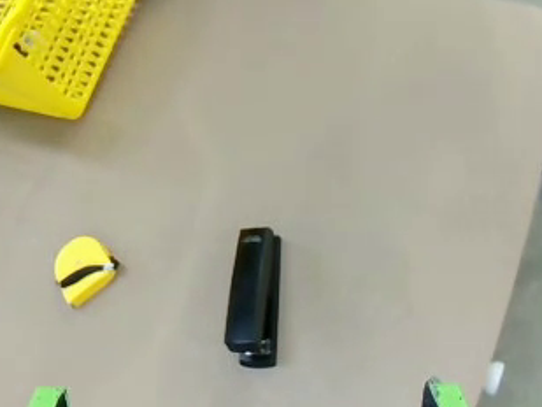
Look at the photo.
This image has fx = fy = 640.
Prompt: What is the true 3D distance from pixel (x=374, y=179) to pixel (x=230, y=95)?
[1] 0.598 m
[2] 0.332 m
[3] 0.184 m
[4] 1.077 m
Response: [3] 0.184 m

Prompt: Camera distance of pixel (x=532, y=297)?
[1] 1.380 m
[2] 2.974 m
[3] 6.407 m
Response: [1] 1.380 m

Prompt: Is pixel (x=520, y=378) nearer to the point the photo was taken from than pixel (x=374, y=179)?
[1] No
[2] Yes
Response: [1] No

